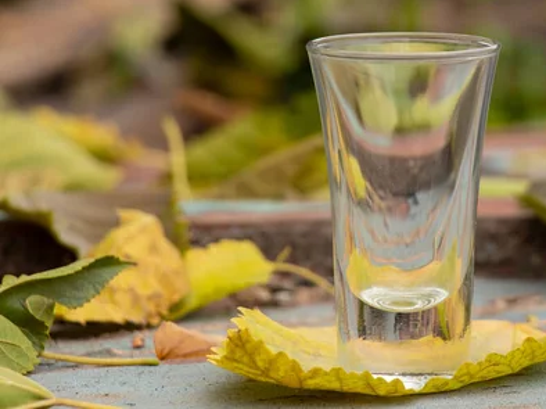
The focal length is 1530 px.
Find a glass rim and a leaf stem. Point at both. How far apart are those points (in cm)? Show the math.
Glass rim: at (437, 38), depth ≈ 35.8 cm
Leaf stem: at (99, 359), depth ≈ 36.0 cm
Offset in the image plane ≈ 11.0 cm
Depth offset = 36.0 - 35.8 = 0.2 cm
Straight-line distance = sqrt(offset in the image plane^2 + depth offset^2) = sqrt(11.0^2 + 0.2^2) = 11.0 cm
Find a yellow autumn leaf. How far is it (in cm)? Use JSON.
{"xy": [322, 362], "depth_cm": 35.2}
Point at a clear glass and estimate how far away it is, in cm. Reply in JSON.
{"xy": [402, 194], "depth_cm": 34.5}
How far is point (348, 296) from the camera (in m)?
0.349
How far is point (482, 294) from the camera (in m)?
0.429
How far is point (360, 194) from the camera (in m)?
0.345
